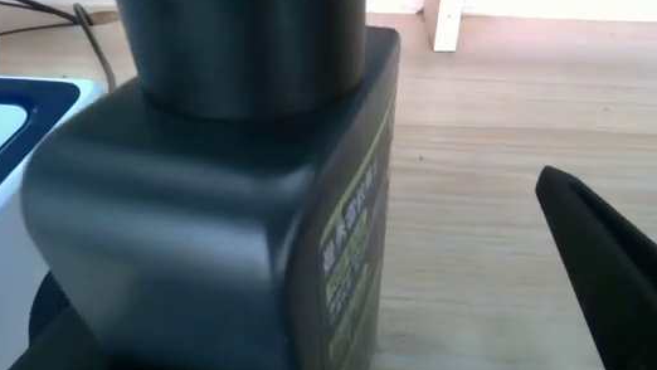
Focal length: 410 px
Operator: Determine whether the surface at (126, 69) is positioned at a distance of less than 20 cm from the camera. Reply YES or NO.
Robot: NO
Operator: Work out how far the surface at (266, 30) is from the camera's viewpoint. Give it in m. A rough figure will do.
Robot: 0.05 m
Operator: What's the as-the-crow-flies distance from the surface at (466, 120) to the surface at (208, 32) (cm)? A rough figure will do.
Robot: 23 cm
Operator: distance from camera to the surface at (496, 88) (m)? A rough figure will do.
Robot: 0.29 m
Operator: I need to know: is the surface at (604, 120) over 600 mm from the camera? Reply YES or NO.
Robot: NO
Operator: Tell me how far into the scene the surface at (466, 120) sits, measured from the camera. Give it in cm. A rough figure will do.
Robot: 26 cm
